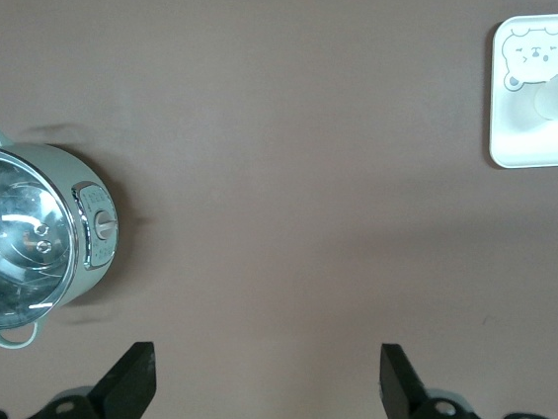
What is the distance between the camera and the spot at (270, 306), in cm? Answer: approximately 63.6 cm
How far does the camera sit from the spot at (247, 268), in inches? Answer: approximately 24.8 in
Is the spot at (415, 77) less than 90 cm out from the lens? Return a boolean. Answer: true
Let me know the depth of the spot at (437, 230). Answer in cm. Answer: approximately 61.1 cm
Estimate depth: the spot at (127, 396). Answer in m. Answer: approximately 0.127 m
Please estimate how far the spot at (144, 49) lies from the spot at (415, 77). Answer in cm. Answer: approximately 41.2 cm
